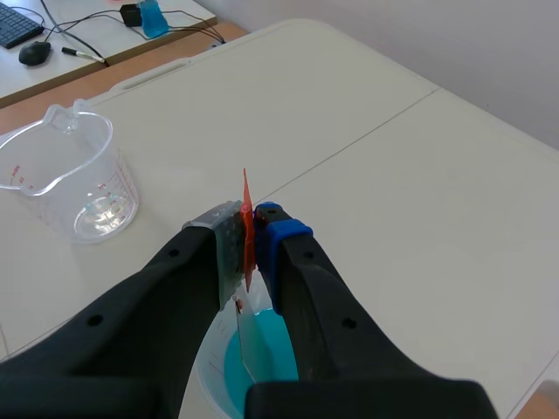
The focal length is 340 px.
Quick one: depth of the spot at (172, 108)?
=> 42.3 cm
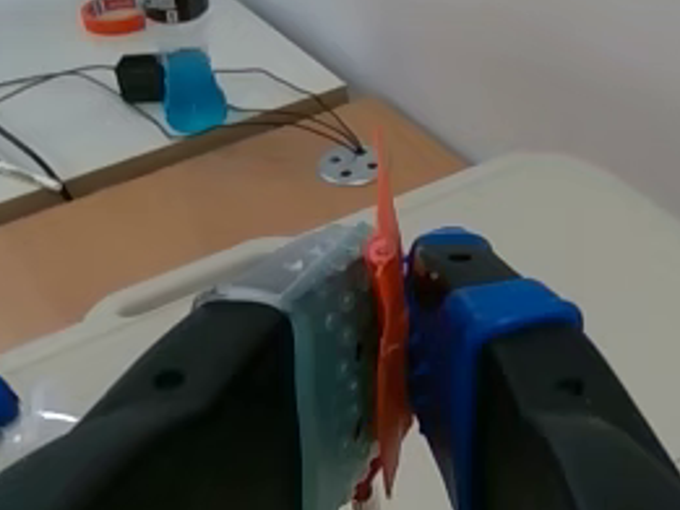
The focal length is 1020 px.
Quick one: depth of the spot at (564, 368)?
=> 9.4 cm
